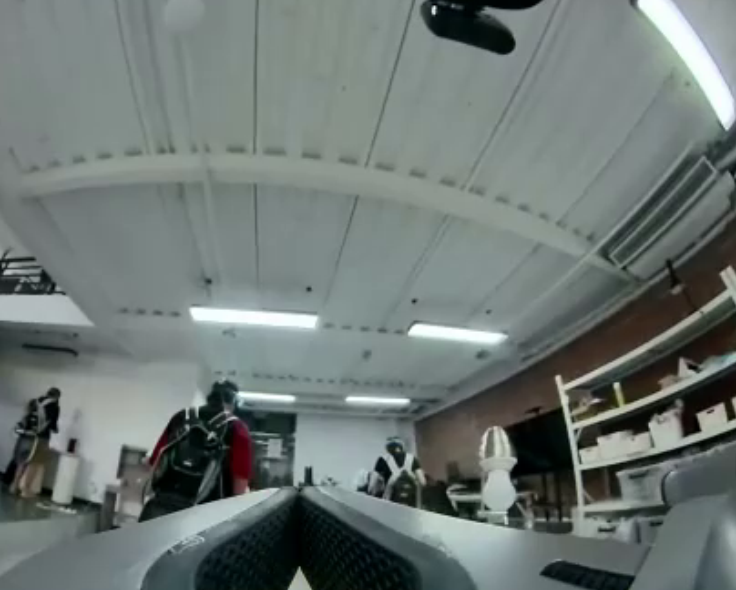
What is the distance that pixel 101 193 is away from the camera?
1.52 metres

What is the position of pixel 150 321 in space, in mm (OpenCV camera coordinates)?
(-2729, 229, 2791)

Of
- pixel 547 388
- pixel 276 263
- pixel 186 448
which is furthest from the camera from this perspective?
pixel 547 388

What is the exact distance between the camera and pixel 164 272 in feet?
7.56

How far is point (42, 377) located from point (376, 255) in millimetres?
5466

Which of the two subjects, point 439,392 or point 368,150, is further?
point 439,392

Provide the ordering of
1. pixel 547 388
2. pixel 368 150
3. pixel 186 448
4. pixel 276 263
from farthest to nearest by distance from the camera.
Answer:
1. pixel 547 388
2. pixel 276 263
3. pixel 368 150
4. pixel 186 448

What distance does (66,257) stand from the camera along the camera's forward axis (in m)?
1.71

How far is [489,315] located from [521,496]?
250.0 cm

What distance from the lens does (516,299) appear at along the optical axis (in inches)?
128.54

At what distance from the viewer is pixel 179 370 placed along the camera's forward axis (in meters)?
3.54

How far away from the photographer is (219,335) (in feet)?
11.05

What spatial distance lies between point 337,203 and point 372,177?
36.4cm

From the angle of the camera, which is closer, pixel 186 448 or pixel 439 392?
pixel 186 448

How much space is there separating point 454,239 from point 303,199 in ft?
4.32

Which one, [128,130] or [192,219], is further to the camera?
[192,219]

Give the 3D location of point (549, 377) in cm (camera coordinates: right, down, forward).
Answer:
(262.4, 104.1, 366.5)

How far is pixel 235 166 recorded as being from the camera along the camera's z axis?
1.55m

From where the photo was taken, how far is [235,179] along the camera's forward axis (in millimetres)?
1586

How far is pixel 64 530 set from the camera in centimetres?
103.6

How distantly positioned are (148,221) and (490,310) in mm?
3726

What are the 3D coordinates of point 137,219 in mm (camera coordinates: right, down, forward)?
(-1831, -735, 1791)

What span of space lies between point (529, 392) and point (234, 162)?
4.56m
